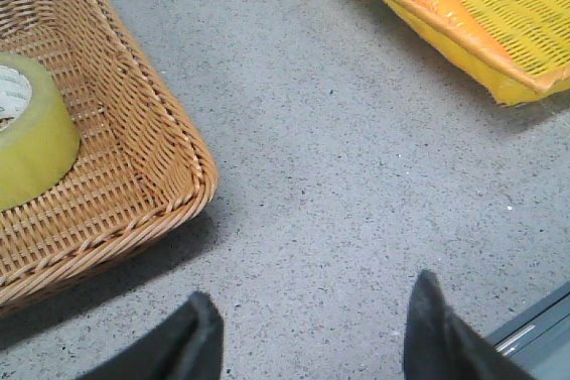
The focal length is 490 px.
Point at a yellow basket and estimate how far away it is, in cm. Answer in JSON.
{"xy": [536, 52], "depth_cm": 47.1}
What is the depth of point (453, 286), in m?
0.332
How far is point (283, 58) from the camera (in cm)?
46.9
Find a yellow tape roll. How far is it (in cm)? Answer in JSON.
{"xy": [38, 135], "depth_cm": 32.1}
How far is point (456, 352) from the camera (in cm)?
9.3
